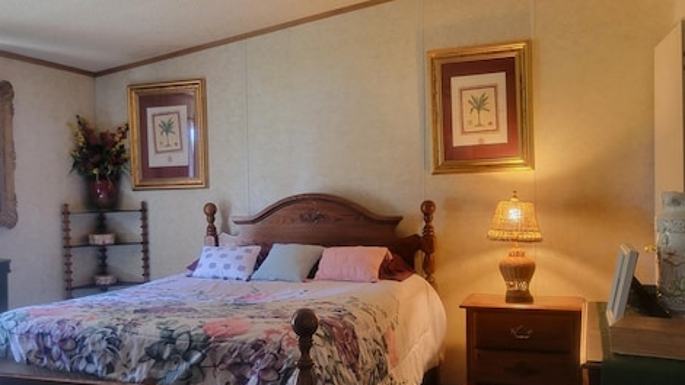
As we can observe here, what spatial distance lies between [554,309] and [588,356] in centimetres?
216

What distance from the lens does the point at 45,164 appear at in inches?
186

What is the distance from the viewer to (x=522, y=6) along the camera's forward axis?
415 cm

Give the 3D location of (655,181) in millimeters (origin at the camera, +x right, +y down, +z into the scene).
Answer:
(1838, -62, 3865)

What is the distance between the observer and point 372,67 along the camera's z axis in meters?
4.48

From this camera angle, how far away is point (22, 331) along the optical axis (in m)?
2.73

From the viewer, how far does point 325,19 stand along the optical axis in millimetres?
4598

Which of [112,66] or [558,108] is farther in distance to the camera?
[112,66]

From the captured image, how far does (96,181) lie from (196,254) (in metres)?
0.97

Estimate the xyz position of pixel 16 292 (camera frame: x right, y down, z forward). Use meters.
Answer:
(-2.30, 0.70, 4.44)

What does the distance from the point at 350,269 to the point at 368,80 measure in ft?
4.40

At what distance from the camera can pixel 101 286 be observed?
16.4 ft

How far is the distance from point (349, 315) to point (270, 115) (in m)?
2.22

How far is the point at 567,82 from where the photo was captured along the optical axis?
4077 mm

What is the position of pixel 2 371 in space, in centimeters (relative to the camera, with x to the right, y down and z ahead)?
(-149, 78, 275)

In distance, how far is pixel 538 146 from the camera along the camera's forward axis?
4.12 metres

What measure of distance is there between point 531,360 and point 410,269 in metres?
0.97

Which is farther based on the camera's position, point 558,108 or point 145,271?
point 145,271

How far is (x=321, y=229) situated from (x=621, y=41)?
7.28 feet

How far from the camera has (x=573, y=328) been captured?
358 cm
